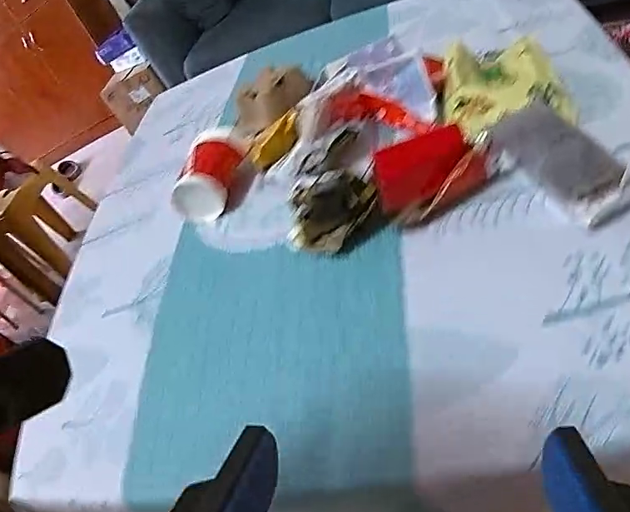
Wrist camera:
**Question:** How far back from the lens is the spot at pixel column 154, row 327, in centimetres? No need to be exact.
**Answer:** Looks like 43 centimetres.

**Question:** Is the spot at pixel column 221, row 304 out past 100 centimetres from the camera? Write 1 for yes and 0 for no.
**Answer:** 0

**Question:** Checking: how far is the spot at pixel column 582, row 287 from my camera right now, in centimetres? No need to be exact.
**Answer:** Close to 28 centimetres.

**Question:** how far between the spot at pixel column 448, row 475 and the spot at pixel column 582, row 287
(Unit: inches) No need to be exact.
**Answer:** It comes to 6 inches.

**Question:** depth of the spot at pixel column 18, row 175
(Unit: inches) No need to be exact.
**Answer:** I'd say 50 inches.

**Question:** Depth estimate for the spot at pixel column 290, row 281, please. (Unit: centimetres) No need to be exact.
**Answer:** That's 39 centimetres.

